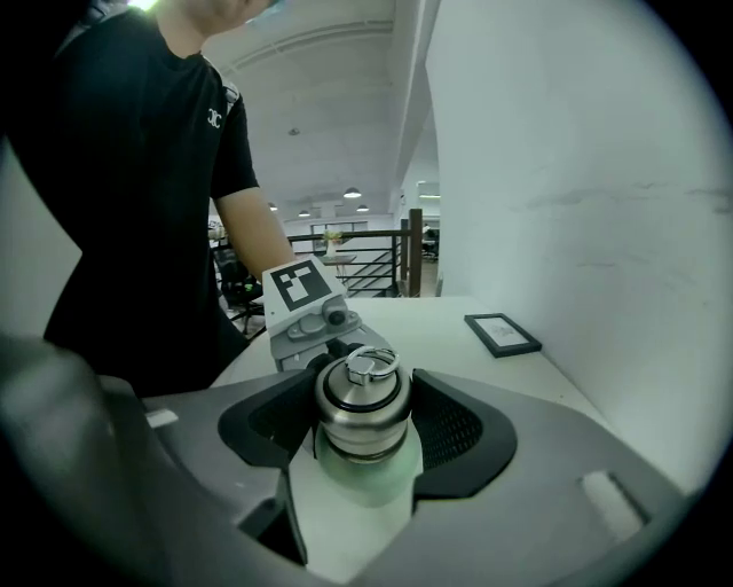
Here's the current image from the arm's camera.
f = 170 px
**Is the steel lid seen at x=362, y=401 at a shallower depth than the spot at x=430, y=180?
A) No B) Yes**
B

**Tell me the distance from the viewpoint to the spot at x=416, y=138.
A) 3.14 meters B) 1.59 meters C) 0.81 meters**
B

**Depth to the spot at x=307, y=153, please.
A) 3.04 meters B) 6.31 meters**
A

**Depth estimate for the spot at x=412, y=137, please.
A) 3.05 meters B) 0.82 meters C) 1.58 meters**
C

